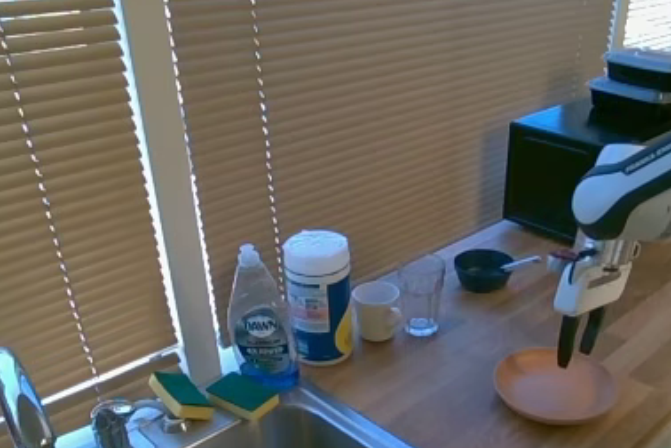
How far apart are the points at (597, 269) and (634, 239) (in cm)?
10.4
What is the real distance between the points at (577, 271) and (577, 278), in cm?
1.1
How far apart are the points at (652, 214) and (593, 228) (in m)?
0.079
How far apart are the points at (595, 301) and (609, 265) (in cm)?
6.0
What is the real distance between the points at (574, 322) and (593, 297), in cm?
5.0
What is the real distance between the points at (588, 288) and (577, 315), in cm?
4.6
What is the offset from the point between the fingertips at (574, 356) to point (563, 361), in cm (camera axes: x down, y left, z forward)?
0.6, 2.8, -3.9
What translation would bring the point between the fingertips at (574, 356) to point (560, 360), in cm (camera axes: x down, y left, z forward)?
0.4, 3.2, -3.6
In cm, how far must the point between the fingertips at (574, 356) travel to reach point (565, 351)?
5.6
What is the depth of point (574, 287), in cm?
104.5
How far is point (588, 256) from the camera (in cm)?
106.6
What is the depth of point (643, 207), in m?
0.938
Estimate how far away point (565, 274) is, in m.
1.053
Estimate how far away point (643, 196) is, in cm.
88.7
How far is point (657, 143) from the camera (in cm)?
86.8
